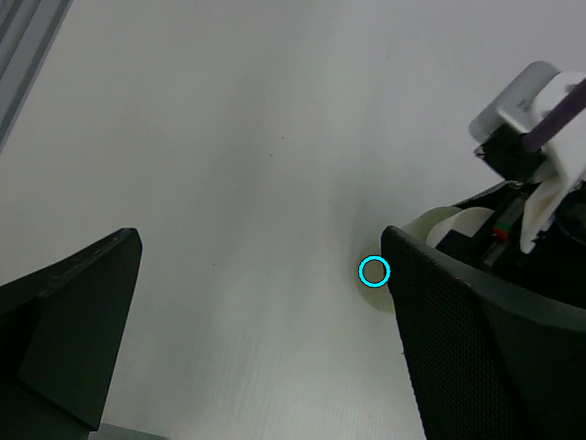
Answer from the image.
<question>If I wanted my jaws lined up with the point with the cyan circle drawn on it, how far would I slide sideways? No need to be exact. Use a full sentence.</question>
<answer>Compared with the fingertips, the point with the cyan circle drawn on it sits off to the side by 4 inches right.</answer>
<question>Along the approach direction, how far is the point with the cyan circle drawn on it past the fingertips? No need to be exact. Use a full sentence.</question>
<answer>The fingertips would draw level with the point with the cyan circle drawn on it after a forward move of 4 inches.</answer>
